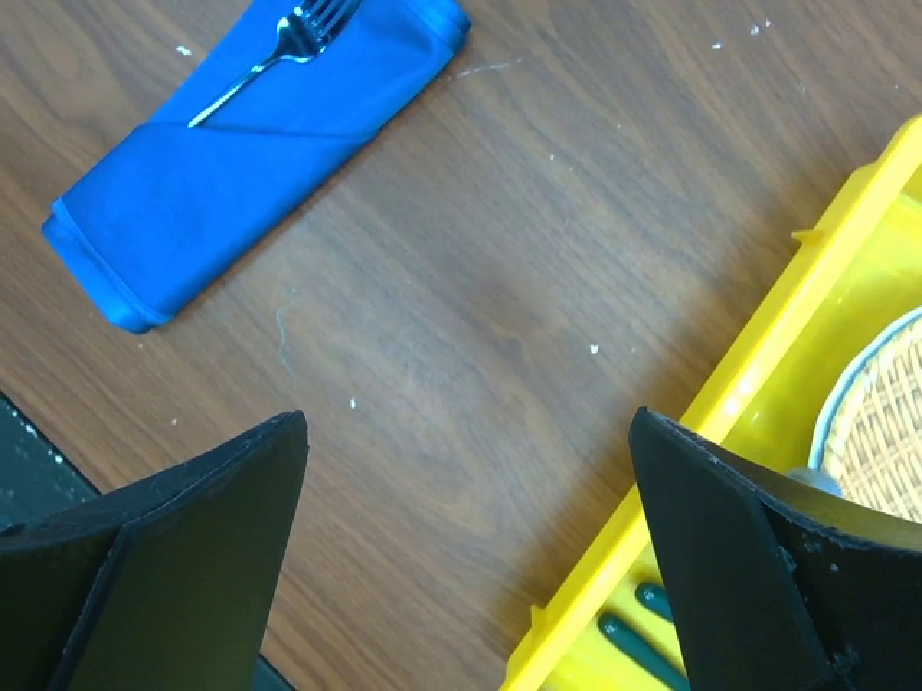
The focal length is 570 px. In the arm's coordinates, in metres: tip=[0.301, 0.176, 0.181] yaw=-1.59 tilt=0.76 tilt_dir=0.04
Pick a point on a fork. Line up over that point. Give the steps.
Fork: pixel (314, 22)
Where the gripper would land: (489, 350)
Gap right in the image ≈ -0.087 m
Gap up in the image ≈ 0.168 m
Image right, in the arm's axes = (cos(yaw), sin(yaw)) = (cos(-1.59), sin(-1.59)) = (-0.019, -1.000)
Image up, in the arm's axes = (-sin(yaw), cos(yaw)) = (1.000, -0.019)
Move = gap right * image right + gap up * image up = -0.087 * (-0.019, -1.000) + 0.168 * (1.000, -0.019) = (0.170, 0.084) m
Goal = tip + move = (0.301, 0.176) + (0.170, 0.084) = (0.471, 0.260) m
Distance to move = sqrt(0.170^2 + 0.084^2) = 0.190 m
Lined up already (within 0.02 m)? 0.190 >= 0.02, so no
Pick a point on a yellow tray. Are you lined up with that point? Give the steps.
Yellow tray: pixel (827, 331)
Where the gripper would land: (489, 350)
Gap right in the image ≈ 0.181 m
Gap up in the image ≈ 0.011 m
Image right, in the arm's axes = (cos(yaw), sin(yaw)) = (cos(-1.59), sin(-1.59)) = (-0.019, -1.000)
Image up, in the arm's axes = (-sin(yaw), cos(yaw)) = (1.000, -0.019)
Move = gap right * image right + gap up * image up = 0.181 * (-0.019, -1.000) + 0.011 * (1.000, -0.019) = (0.008, -0.181) m
Goal = tip + move = (0.301, 0.176) + (0.008, -0.181) = (0.309, -0.005) m
Distance to move = sqrt(0.008^2 + (-0.181)^2) = 0.181 m
Lined up (within 0.02 m)? 0.181 >= 0.02, so no
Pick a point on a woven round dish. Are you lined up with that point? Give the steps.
Woven round dish: pixel (869, 428)
Where the gripper would land: (489, 350)
Gap right in the image ≈ 0.184 m
Gap up in the image ≈ -0.032 m
Image right, in the arm's axes = (cos(yaw), sin(yaw)) = (cos(-1.59), sin(-1.59)) = (-0.019, -1.000)
Image up, in the arm's axes = (-sin(yaw), cos(yaw)) = (1.000, -0.019)
Move = gap right * image right + gap up * image up = 0.184 * (-0.019, -1.000) + (-0.032) * (1.000, -0.019) = (-0.035, -0.183) m
Goal = tip + move = (0.301, 0.176) + (-0.035, -0.183) = (0.266, -0.007) m
Distance to move = sqrt((-0.035)^2 + (-0.183)^2) = 0.186 m
Lined up (within 0.02 m)? 0.186 >= 0.02, so no
